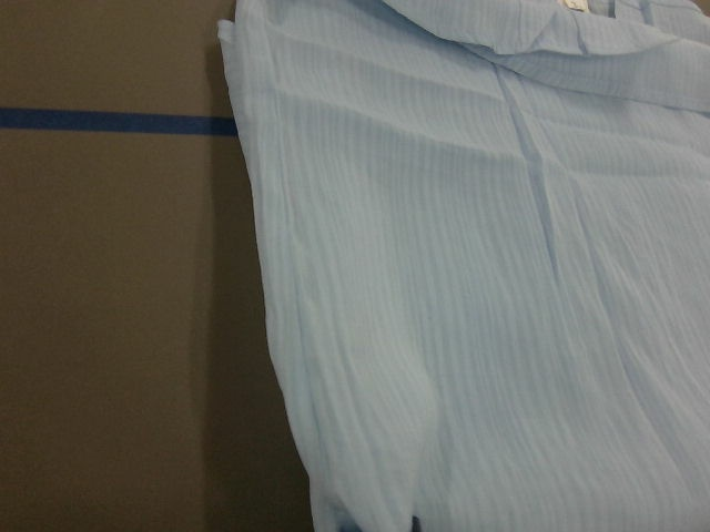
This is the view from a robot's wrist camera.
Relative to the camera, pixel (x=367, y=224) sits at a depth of nine inches.
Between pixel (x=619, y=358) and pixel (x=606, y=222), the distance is three inches.
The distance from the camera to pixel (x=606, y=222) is eleven inches.
